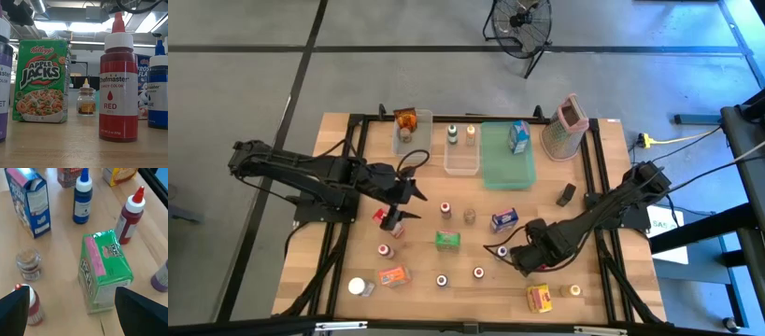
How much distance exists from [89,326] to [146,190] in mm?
354

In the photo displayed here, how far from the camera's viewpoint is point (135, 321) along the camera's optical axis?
8.7 cm

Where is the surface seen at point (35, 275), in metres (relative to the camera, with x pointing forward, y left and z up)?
(0.315, 0.084, -0.041)

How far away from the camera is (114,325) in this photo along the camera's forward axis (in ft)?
0.976

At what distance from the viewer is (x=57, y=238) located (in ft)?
1.256

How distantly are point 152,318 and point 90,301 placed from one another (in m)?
0.192

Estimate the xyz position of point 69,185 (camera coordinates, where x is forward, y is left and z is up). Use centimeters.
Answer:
(44.6, 3.6, 15.6)

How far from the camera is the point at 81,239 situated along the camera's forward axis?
387mm

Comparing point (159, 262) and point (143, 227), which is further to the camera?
point (143, 227)

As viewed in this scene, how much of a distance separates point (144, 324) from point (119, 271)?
0.430 feet

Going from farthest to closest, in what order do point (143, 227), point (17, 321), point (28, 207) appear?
point (143, 227) > point (28, 207) > point (17, 321)

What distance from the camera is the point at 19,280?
323mm

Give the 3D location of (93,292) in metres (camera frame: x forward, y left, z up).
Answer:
(0.228, -0.011, -0.048)

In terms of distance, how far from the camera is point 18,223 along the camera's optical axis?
39.7cm

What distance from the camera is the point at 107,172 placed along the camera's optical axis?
1.542 ft

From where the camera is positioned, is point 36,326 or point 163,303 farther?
point 163,303

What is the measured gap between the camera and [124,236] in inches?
14.53

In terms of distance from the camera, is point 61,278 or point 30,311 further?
point 61,278

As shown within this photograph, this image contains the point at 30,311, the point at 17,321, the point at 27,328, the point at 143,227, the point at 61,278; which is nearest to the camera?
the point at 17,321

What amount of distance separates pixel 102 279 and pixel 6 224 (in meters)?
0.279

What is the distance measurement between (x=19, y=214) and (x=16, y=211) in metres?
0.015

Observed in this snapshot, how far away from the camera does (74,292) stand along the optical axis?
0.322m

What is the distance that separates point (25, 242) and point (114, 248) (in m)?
0.211
